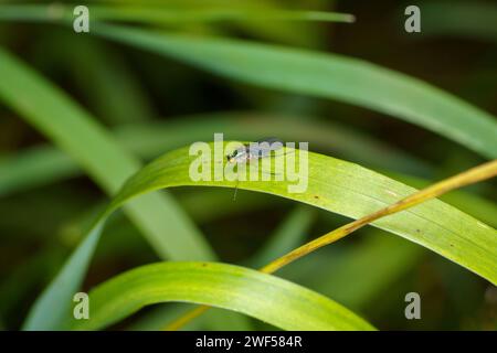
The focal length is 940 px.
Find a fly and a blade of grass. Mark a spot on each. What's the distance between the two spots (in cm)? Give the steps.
Fly: at (253, 152), depth: about 11.4 cm
Blade of grass: at (219, 293), depth: about 10.7 cm
Difference in the image plane: about 1.7 cm
Depth difference = 11.4 - 10.7 = 0.7 cm
Straight-line distance = sqrt(difference in the image plane^2 + depth difference^2) = sqrt(1.7^2 + 0.7^2) = 1.8 cm
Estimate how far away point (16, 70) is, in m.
0.159
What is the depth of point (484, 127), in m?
0.130
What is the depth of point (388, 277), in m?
0.165
